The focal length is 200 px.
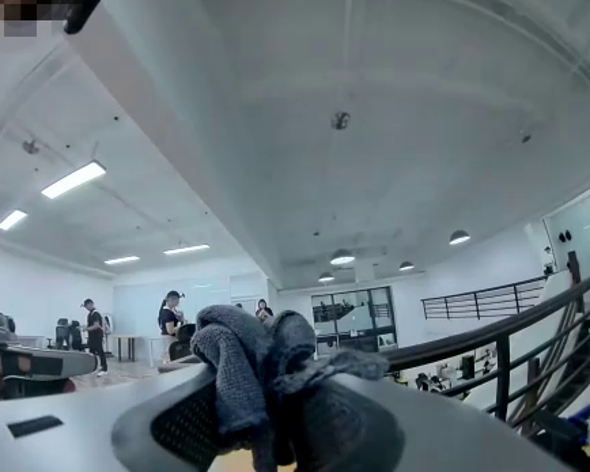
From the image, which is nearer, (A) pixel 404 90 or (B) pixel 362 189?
(A) pixel 404 90

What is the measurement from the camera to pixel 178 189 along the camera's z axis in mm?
3361

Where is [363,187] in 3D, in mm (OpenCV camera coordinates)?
(1301, -929, 3868)

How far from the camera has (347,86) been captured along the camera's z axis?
2.070m

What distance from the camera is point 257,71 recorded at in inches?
69.61

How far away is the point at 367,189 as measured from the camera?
155.59 inches

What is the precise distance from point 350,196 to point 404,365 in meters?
3.743

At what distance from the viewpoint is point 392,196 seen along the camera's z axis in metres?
4.227

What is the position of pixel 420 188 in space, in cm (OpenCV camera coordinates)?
(262.1, -101.6, 405.6)

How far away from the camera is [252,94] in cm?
199.8

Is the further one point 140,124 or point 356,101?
point 356,101

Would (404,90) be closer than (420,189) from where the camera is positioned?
Yes

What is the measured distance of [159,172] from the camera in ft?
9.401

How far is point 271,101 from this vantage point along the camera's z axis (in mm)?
2121

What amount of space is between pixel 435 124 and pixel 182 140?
10.772 feet

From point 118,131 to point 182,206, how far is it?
79.26 inches

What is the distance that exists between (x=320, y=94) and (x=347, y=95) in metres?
0.323

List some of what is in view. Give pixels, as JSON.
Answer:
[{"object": "bunched grey cloth", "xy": [244, 363]}]
